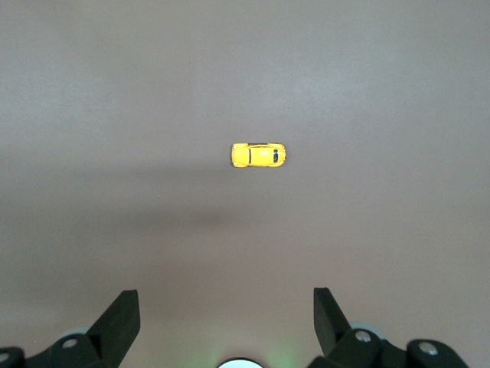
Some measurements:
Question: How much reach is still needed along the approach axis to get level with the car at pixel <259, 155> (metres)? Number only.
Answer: 0.40

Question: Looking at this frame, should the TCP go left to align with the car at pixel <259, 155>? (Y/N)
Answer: N

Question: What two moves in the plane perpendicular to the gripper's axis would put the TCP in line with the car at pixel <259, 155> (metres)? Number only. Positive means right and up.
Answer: [0.04, 0.07]

